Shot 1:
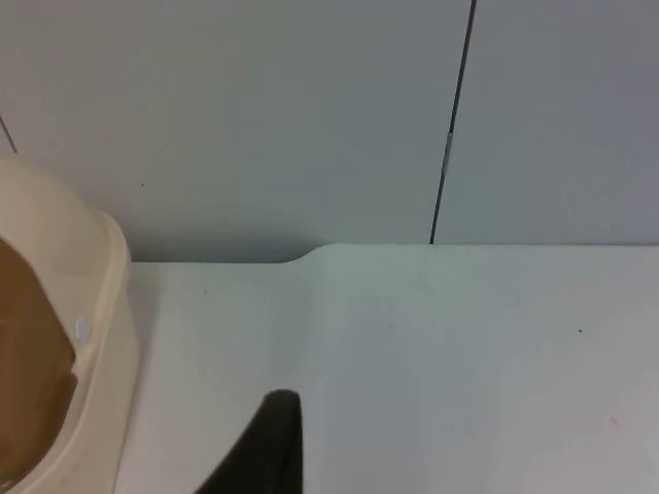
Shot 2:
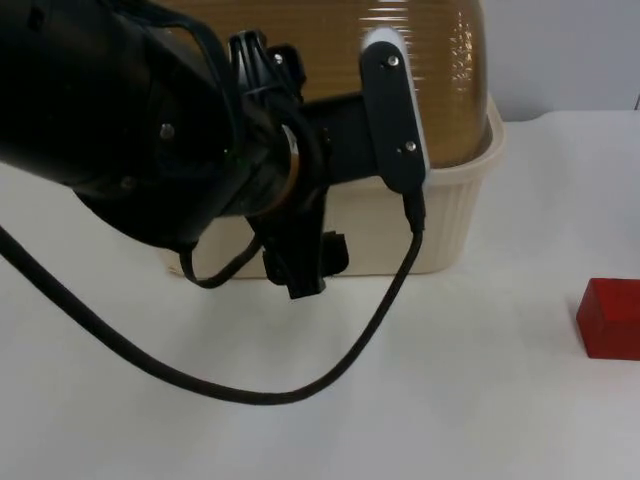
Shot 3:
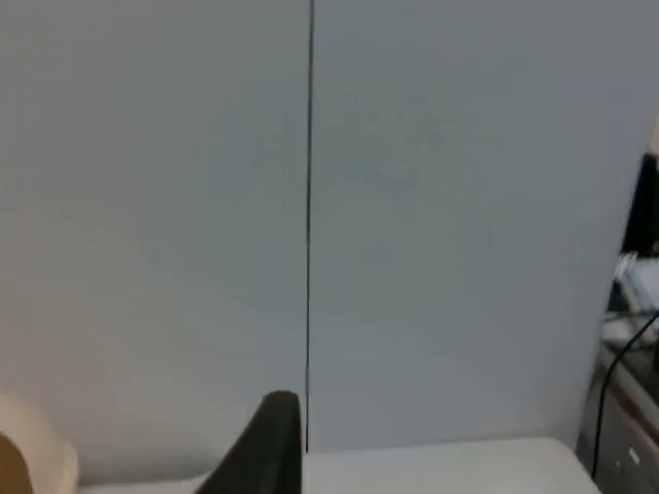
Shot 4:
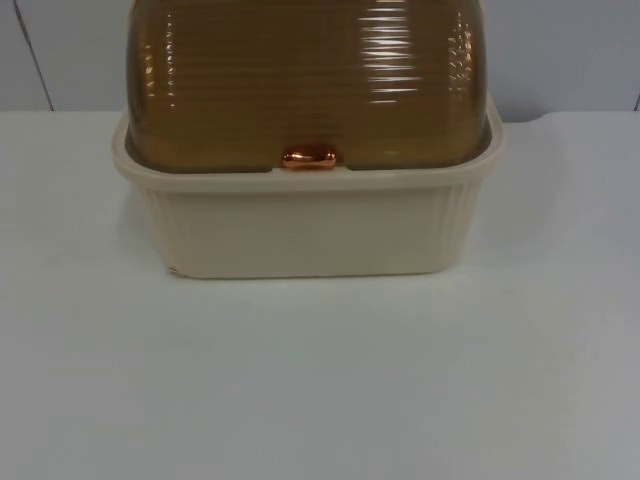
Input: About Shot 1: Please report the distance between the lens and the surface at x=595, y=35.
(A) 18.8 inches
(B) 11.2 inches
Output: A
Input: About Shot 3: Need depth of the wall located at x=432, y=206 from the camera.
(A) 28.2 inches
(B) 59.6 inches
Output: A
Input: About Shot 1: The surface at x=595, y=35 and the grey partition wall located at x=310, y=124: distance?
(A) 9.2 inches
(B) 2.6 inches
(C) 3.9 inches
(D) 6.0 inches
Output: A
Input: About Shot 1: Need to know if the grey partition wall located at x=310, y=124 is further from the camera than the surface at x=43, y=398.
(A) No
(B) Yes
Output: B
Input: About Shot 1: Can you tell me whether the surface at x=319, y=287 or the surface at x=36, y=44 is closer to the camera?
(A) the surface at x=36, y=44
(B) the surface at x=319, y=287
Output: A
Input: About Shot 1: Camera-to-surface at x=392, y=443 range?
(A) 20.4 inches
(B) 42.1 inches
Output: A
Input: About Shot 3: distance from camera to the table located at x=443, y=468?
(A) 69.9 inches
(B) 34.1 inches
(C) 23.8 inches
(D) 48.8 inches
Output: B
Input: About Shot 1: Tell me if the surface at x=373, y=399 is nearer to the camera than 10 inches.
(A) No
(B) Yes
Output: A
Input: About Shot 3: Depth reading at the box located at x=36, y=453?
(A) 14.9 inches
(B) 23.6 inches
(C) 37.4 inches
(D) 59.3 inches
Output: B
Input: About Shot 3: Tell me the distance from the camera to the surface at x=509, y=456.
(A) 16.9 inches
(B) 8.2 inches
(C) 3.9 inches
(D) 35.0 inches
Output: D
